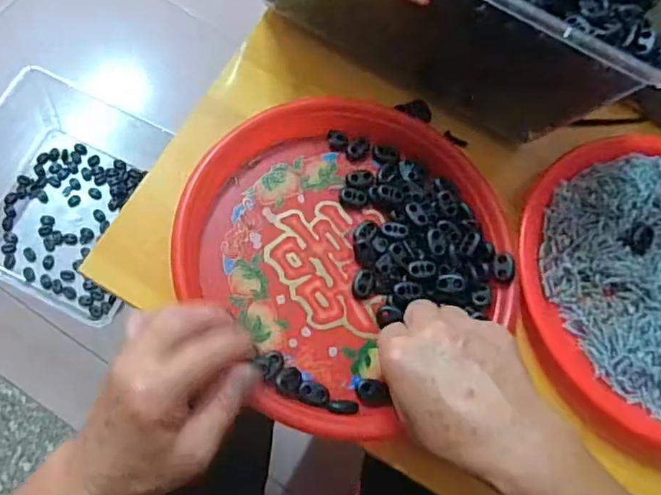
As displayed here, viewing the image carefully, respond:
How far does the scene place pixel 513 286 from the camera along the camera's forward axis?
1.419 ft

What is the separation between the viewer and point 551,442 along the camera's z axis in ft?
1.04

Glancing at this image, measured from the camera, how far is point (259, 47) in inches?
18.42

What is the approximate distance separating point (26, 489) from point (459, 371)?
24.8 cm

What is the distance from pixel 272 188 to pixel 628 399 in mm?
290

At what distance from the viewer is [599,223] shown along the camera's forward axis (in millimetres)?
479

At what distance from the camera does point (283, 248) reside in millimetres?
418

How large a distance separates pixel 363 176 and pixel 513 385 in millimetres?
187

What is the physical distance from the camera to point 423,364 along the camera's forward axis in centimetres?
33.0

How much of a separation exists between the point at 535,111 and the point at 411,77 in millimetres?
99

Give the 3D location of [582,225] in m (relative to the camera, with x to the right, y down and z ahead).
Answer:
(0.186, -0.019, 0.475)

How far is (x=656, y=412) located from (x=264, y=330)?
276 mm

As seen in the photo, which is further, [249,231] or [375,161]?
[375,161]

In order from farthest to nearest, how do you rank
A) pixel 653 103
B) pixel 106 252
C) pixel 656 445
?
pixel 653 103 > pixel 656 445 > pixel 106 252

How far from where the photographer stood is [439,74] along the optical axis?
0.47 metres

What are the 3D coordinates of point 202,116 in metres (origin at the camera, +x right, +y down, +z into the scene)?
(-0.105, -0.106, 0.441)

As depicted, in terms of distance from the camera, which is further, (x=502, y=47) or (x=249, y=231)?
(x=502, y=47)

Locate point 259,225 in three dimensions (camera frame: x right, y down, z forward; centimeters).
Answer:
(-5.5, -1.7, 41.9)

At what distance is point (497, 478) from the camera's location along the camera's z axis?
30.5 cm

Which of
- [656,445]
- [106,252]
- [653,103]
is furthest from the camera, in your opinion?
[653,103]

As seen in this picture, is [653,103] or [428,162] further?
[653,103]

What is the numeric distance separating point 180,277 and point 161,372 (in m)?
0.09

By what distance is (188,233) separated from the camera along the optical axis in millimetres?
384
